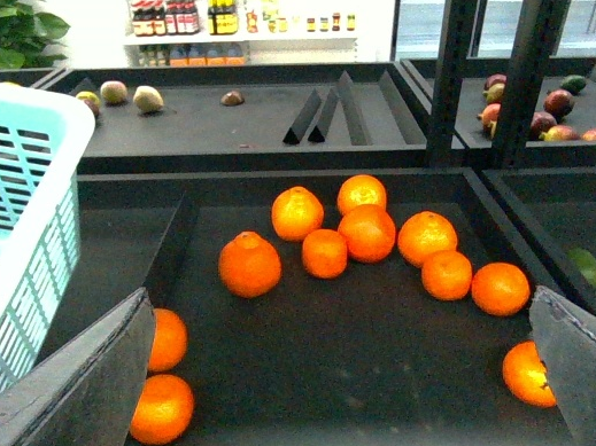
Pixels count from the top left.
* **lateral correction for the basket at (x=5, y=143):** left
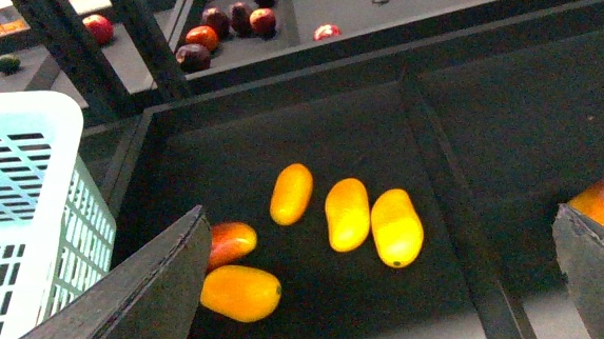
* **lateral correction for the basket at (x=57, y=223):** left
